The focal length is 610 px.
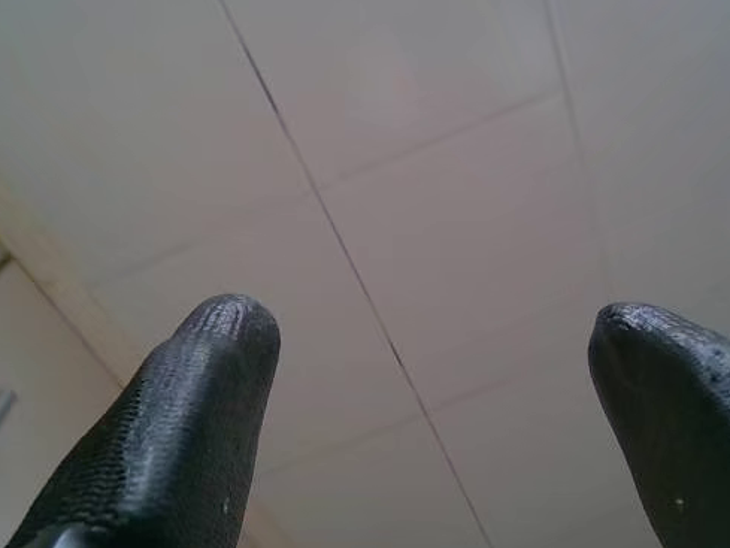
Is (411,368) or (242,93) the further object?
(411,368)

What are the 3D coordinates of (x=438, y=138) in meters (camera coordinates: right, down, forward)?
(0.053, -0.098, 0.433)

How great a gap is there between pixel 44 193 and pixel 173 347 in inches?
16.38

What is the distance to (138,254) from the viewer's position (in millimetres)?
467

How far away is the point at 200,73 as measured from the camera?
1.303 ft

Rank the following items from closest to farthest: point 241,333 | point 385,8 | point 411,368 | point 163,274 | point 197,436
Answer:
point 197,436
point 241,333
point 385,8
point 163,274
point 411,368

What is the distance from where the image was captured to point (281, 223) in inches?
18.16

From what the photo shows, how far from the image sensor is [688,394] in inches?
2.73

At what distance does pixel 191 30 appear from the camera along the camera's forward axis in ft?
1.254

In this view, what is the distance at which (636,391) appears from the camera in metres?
0.084

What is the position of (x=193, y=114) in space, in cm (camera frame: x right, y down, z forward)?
(-11.5, -10.8, 41.1)

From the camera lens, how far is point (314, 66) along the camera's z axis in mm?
399

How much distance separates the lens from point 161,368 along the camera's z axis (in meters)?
0.073

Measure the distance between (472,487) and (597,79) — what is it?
461 millimetres

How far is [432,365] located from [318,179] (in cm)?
20.9

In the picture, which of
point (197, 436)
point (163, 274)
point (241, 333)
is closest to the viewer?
point (197, 436)

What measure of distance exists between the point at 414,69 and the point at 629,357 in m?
0.354

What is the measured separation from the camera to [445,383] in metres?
0.567

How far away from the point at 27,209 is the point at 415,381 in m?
0.345

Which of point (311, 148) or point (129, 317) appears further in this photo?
point (129, 317)

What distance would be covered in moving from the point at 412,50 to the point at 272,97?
0.326 ft

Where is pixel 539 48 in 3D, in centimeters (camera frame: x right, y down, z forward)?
(11.9, -15.4, 40.3)
